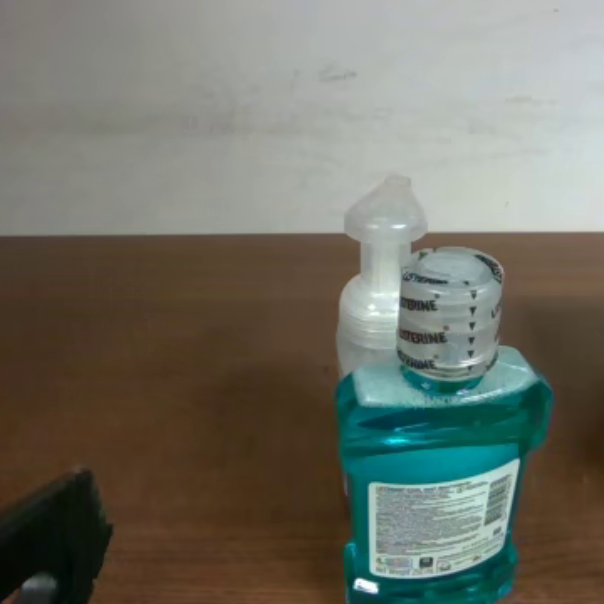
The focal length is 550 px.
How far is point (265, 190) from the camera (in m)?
0.601
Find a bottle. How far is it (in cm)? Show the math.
Location: (443, 411)
Edges: (339, 426), (547, 424)
Size in the image = sqrt((547 - 339)**2 + (426 - 424)**2) = 208 px
True size ~ 7.1 cm
Distance from the camera = focal length * true size / size in the image = 550 * 7.1 / 208 = 18.8 cm
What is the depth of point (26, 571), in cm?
7.4
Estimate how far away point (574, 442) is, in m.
0.337
